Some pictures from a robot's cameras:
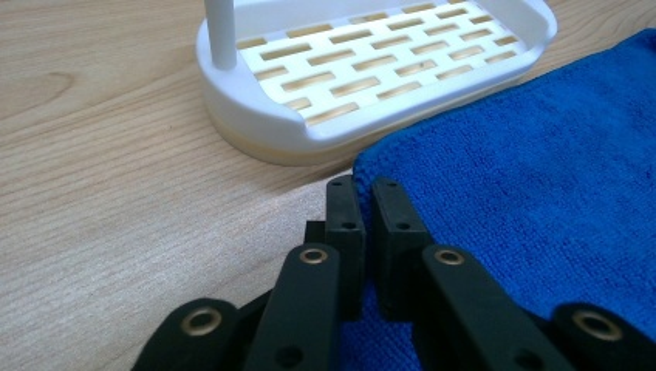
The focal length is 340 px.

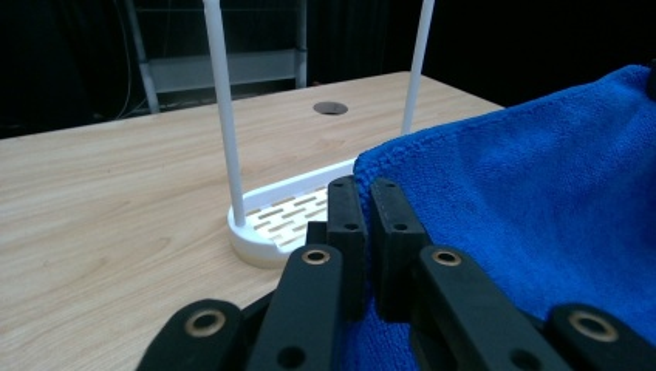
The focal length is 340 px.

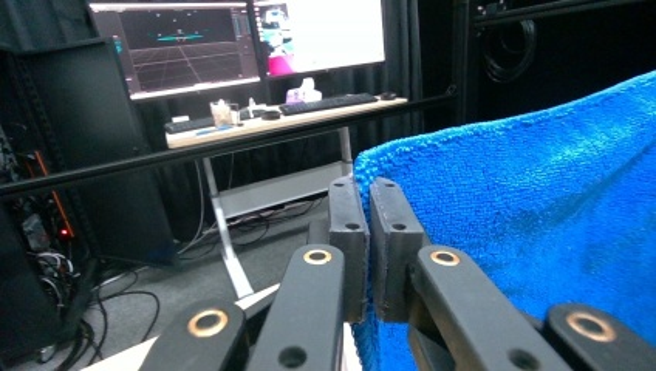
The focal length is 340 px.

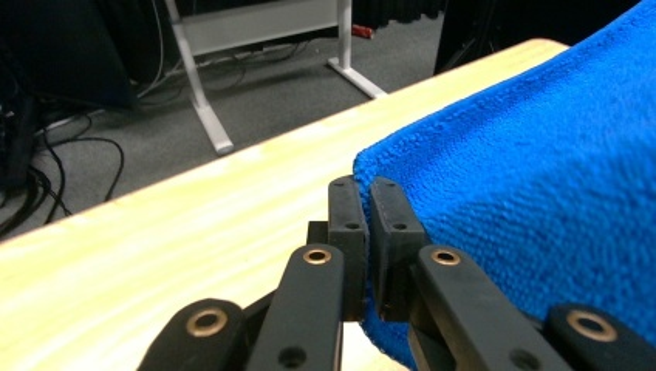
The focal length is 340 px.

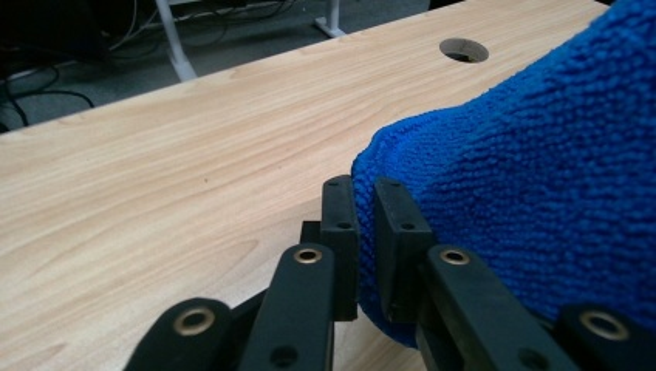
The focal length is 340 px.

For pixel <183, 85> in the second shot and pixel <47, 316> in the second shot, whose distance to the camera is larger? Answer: Of the pair pixel <183, 85> in the second shot and pixel <47, 316> in the second shot, the one farther out is pixel <183, 85> in the second shot.
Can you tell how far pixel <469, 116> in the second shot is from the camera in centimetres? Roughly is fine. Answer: The distance from the camera to pixel <469, 116> in the second shot comes out to 49 cm.
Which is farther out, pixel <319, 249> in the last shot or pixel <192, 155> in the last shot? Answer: Of pixel <319, 249> in the last shot and pixel <192, 155> in the last shot, the one with the larger depth is pixel <192, 155> in the last shot.
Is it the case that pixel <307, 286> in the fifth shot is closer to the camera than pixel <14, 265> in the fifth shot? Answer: yep
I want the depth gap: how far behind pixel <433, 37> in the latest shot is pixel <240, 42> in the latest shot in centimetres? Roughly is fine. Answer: The difference in camera distance, pixel <240, 42> in the latest shot minus pixel <433, 37> in the latest shot, is 124 cm.
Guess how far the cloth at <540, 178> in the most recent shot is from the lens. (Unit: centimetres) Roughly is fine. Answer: The cloth at <540, 178> in the most recent shot appears at a camera distance of 10 cm.
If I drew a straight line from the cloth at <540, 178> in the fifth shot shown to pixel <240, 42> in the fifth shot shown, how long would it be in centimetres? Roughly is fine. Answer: Straight-line distance, the cloth at <540, 178> in the fifth shot shown to pixel <240, 42> in the fifth shot shown: 171 cm.
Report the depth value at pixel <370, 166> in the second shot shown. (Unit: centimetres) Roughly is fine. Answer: From the lens, pixel <370, 166> in the second shot shown is about 12 cm away.
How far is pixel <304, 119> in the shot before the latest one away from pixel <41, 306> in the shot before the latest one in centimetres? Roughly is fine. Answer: Taking depth into account, pixel <304, 119> in the shot before the latest one and pixel <41, 306> in the shot before the latest one are 130 cm apart.
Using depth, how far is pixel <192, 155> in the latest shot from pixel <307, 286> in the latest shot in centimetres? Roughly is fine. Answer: From pixel <192, 155> in the latest shot to pixel <307, 286> in the latest shot it is 20 cm.
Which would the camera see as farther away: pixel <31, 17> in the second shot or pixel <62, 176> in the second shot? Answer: As for pixel <31, 17> in the second shot and pixel <62, 176> in the second shot, the farther away is pixel <31, 17> in the second shot.
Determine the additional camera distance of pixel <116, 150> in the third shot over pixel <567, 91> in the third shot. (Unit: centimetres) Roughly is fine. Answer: Relative to pixel <567, 91> in the third shot, pixel <116, 150> in the third shot is further back by 19 cm.
